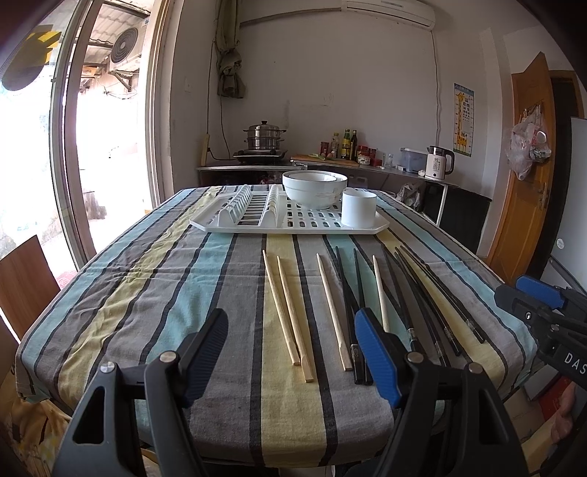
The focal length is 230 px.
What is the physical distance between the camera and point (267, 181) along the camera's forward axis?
1.468m

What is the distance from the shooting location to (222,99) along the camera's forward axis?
60.00 inches

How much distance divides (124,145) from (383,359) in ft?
8.735

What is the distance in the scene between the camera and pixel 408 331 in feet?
0.650

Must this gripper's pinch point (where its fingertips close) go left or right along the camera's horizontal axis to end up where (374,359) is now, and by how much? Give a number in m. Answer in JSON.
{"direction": "right", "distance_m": 0.036}

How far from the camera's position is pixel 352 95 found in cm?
142.6

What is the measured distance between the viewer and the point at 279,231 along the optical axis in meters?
0.375

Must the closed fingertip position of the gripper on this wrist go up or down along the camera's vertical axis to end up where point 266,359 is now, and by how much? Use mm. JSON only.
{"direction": "down", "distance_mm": 54}

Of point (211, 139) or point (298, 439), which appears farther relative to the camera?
point (211, 139)

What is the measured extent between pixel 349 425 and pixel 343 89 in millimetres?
1956

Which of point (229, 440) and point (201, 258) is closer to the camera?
point (229, 440)

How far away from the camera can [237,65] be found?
4.275 feet

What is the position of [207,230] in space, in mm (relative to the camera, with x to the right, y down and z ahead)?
(-142, -38, 372)

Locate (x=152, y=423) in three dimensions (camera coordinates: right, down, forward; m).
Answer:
(-0.037, 0.046, 0.039)

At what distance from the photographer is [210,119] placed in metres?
1.368

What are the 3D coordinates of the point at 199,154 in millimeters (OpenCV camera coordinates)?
(-620, -671, 1359)

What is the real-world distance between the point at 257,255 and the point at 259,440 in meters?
0.248

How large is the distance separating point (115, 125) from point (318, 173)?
8.207ft

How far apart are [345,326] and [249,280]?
12.8 cm

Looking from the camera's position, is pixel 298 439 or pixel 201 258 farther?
pixel 201 258

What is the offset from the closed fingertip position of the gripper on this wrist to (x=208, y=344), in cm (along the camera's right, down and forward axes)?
(-3.4, 0.3, -4.7)

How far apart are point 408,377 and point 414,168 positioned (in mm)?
1750

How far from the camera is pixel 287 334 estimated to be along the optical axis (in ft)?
0.638

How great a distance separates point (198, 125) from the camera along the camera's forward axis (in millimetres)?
1257

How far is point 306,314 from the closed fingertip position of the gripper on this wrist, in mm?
97

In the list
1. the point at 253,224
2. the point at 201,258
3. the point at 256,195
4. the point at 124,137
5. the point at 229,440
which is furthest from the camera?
the point at 124,137

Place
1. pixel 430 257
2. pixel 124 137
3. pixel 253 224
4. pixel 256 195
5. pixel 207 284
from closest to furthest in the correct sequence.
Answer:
pixel 207 284 → pixel 430 257 → pixel 253 224 → pixel 256 195 → pixel 124 137
